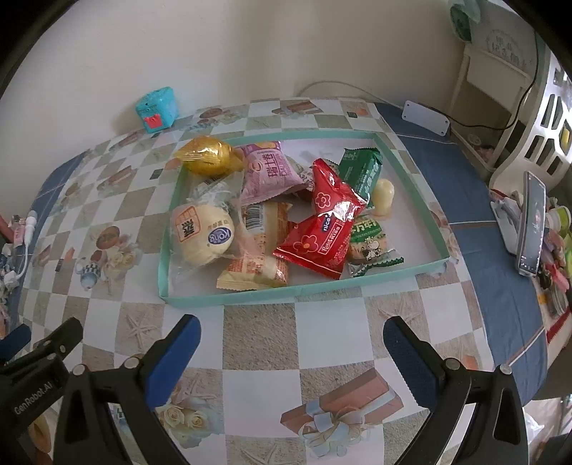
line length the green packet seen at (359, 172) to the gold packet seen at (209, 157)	16.0 cm.
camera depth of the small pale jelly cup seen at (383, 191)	22.1 cm.
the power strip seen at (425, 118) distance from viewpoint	37.1 cm.
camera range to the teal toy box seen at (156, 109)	33.1 cm.
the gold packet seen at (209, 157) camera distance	21.0 cm.
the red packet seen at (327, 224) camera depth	16.3 cm.
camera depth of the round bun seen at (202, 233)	16.9 cm.
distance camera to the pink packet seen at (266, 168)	19.9 cm.
